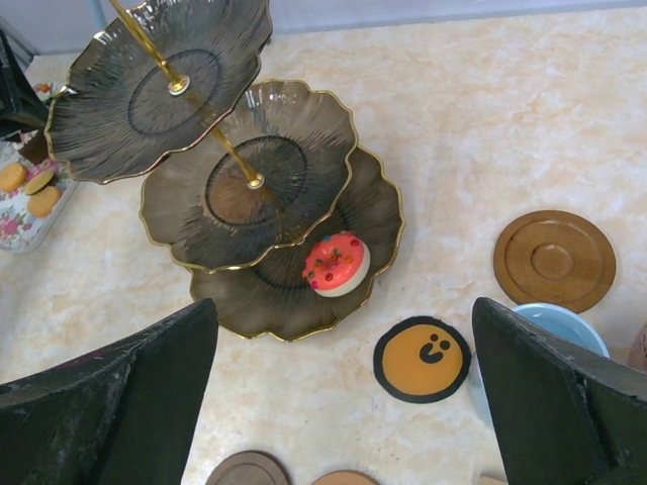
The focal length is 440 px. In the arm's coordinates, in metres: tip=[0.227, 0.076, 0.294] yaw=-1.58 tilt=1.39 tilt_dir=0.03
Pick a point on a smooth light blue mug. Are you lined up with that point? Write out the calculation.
Smooth light blue mug: pixel (547, 315)
Spot straight below the gripper: (420, 420)
Offset right in the image ≈ 0.109 m
Offset up in the image ≈ 0.061 m
Image right, in the arm's axes = (cos(yaw), sin(yaw)) = (cos(-1.58), sin(-1.58)) = (-0.009, -1.000)
Image up, in the arm's axes = (-sin(yaw), cos(yaw)) = (1.000, -0.009)
Move = offset right · image right + offset up · image up = 0.109 · (-0.009, -1.000) + 0.061 · (1.000, -0.009) = (0.060, -0.110) m
Target = tip + move = (0.227, 0.076) + (0.060, -0.110) = (0.287, -0.034) m
Distance to move = √(0.060² + (-0.110)²) = 0.125 m
Lined up (within 0.02 m)? 0.125 ≥ 0.02, so no
